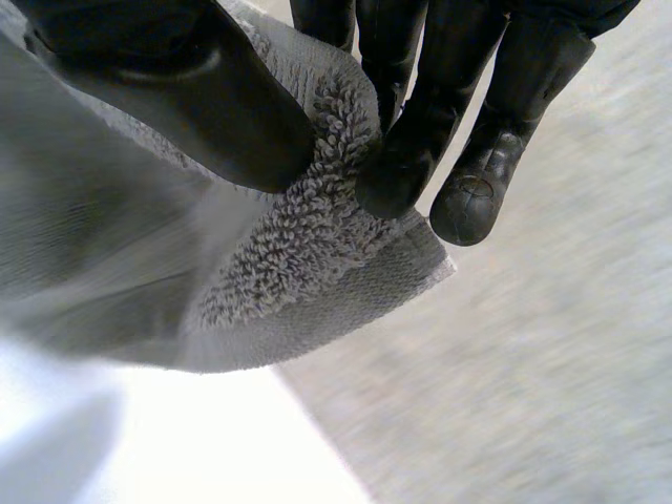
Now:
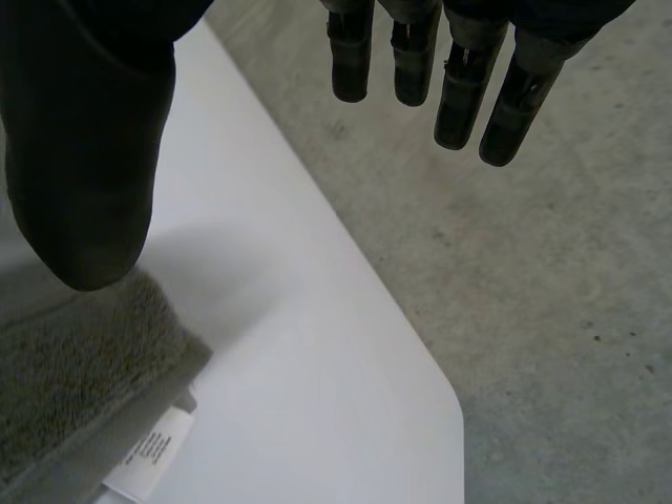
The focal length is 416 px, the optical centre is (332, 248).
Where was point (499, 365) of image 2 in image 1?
out of view
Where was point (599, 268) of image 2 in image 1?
[517, 413]
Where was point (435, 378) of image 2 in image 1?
out of view
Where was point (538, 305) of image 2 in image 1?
[468, 452]
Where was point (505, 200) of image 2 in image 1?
[425, 353]
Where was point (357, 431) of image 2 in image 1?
out of view
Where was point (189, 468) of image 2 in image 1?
out of view
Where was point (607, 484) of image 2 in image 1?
out of view
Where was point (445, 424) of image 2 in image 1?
out of view
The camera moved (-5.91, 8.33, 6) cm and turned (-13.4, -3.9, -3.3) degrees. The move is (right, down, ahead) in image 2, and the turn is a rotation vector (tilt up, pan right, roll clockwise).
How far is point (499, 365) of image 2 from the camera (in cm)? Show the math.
Same point in image 1: out of view, so can't triangulate
Depth ≈ 60.4 cm
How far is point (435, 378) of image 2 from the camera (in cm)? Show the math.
Same point in image 1: out of view, so can't triangulate
Depth ≈ 58.7 cm
